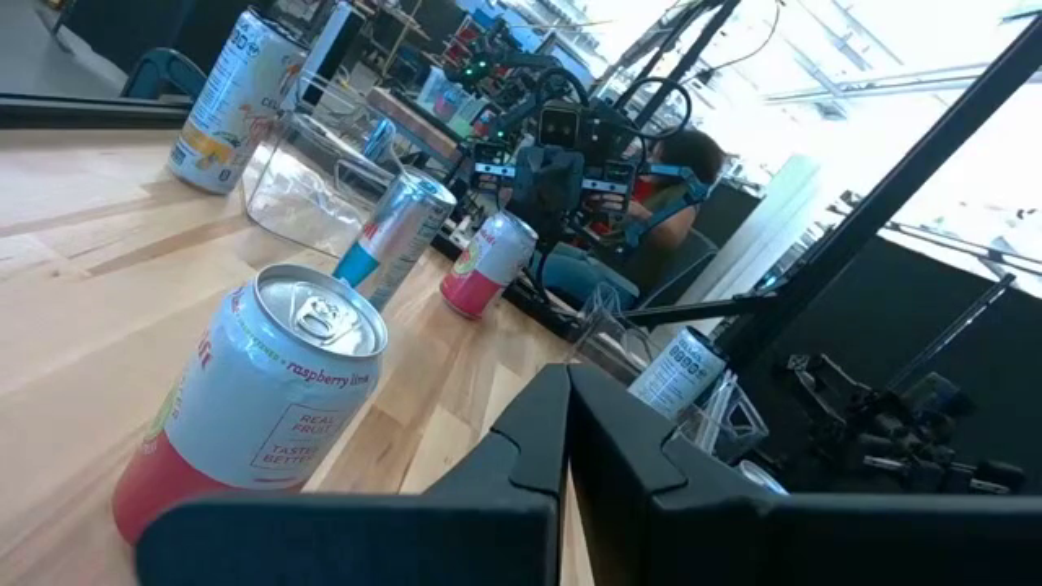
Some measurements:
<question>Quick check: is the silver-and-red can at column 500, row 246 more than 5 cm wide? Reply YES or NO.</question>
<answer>YES</answer>
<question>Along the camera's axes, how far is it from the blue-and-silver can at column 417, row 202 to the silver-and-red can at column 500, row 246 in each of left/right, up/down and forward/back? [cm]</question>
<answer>5.5 cm right, 1.6 cm down and 18.1 cm forward</answer>
